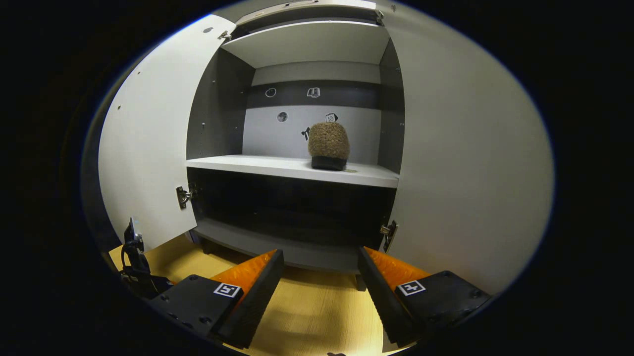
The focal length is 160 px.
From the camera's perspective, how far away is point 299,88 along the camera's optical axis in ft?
1.529

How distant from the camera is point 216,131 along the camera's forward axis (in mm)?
388

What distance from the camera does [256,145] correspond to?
53.5 centimetres

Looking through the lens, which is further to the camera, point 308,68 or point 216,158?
point 308,68

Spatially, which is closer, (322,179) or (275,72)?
(322,179)

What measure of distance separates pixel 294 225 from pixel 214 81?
54.5 centimetres

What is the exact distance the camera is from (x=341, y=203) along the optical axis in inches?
20.07

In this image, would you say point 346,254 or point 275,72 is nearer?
point 346,254

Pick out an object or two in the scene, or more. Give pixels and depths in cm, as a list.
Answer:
- shelved shoe (328, 146): 24.3 cm
- cabinet shelf (257, 165): 27.1 cm

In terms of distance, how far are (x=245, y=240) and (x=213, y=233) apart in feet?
0.291

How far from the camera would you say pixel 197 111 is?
288 mm

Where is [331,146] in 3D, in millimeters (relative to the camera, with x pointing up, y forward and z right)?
(64, 242, 20)

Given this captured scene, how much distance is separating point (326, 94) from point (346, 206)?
0.438 meters

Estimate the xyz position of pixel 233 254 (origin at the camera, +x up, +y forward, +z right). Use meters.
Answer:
(-0.246, 0.376, -0.253)

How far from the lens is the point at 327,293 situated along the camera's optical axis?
281 mm

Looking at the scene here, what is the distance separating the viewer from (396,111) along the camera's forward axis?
30.0 centimetres

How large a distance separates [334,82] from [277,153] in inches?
13.83

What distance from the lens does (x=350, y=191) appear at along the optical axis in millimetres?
497
